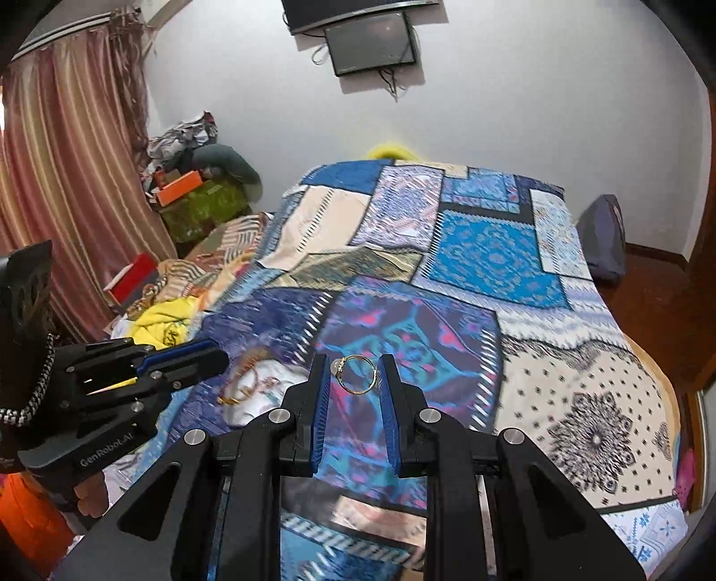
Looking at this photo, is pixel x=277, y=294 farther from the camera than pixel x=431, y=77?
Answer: No
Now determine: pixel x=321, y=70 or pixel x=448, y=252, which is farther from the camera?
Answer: Pixel x=321, y=70
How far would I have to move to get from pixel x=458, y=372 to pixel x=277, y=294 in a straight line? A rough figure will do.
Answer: 10 inches
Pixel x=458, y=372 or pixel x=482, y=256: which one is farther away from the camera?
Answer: Pixel x=482, y=256
